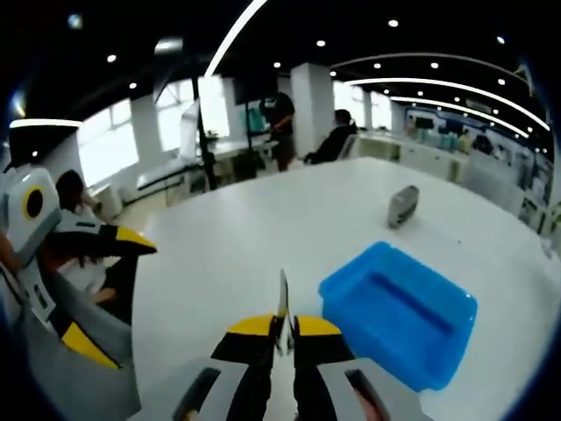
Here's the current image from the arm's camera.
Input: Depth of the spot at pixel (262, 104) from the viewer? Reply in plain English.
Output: Close to 1.92 m.
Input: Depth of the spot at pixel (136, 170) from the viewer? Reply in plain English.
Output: Close to 3.03 m.
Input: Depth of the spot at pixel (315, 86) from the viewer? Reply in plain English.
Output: Close to 2.91 m.
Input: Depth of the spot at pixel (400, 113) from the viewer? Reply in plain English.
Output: Close to 4.25 m.
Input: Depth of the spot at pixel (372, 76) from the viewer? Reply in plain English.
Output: Close to 3.09 m.
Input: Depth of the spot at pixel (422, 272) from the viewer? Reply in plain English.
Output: Close to 0.18 m.
